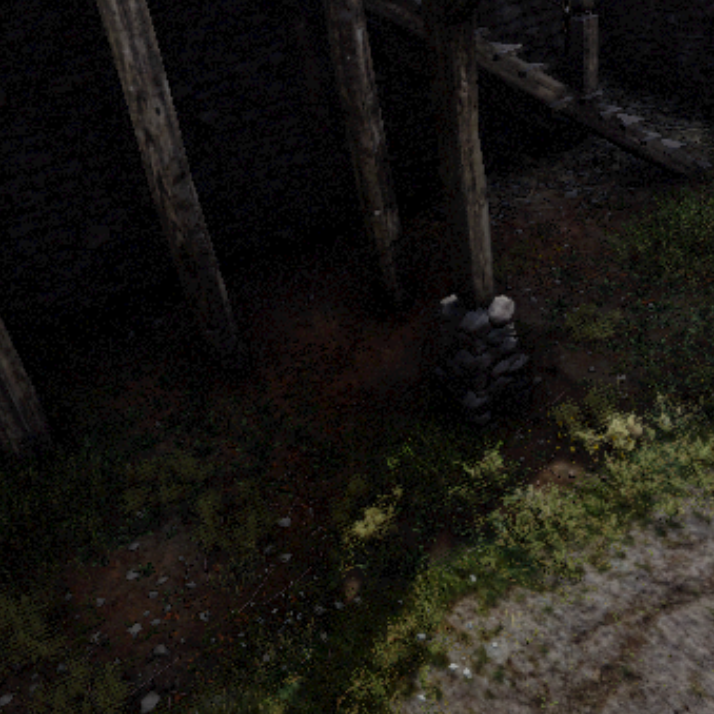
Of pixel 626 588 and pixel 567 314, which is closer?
pixel 626 588

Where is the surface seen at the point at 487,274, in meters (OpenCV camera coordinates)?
(1.26, -0.81, 6.48)

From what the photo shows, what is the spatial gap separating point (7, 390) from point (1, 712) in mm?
3039

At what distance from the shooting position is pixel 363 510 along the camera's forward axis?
626 cm

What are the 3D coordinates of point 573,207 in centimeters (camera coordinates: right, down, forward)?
(343, -240, 1056)

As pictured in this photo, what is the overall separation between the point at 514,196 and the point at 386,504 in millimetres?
6526

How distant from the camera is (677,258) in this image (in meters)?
8.79

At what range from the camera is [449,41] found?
5116mm

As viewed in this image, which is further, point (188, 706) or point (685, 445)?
point (685, 445)

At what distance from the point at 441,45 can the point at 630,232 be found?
17.2ft

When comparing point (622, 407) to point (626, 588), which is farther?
point (622, 407)

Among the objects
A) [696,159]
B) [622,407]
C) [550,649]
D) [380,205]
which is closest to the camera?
[550,649]

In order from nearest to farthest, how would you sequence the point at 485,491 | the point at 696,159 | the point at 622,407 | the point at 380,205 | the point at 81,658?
the point at 81,658 < the point at 485,491 < the point at 622,407 < the point at 380,205 < the point at 696,159

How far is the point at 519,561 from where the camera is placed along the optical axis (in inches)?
222

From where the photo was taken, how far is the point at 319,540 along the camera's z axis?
6.14 meters

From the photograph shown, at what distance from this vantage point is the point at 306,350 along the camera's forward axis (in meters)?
8.60

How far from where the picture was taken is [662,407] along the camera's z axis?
267 inches

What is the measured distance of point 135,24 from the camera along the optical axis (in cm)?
606

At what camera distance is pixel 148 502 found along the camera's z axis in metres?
6.76

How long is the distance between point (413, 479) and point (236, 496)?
69.4 inches

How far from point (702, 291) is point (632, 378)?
1.98m

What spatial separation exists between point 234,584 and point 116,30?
5.11 meters

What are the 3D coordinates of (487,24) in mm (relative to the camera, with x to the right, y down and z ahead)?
(2060, -5282, 10271)
